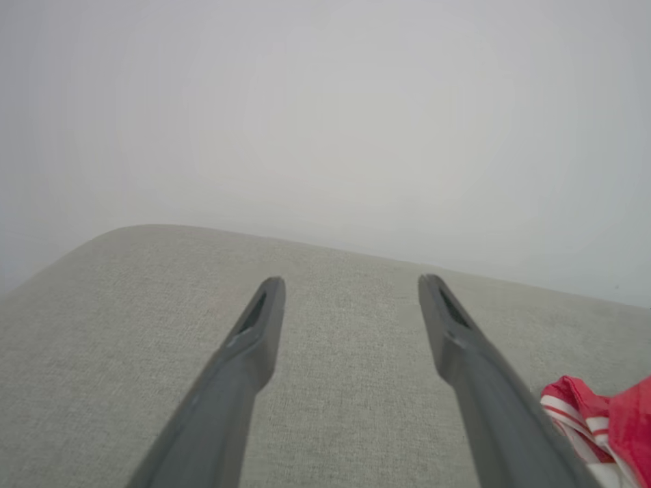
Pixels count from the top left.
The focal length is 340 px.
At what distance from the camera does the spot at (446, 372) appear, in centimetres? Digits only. 8.0
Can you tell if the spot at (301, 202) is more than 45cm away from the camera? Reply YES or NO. YES.
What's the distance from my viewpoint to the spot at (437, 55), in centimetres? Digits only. 48.0
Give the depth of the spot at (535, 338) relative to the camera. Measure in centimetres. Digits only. 33.3
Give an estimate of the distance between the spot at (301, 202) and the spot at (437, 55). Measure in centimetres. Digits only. 33.4
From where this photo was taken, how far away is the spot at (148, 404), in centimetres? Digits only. 24.4
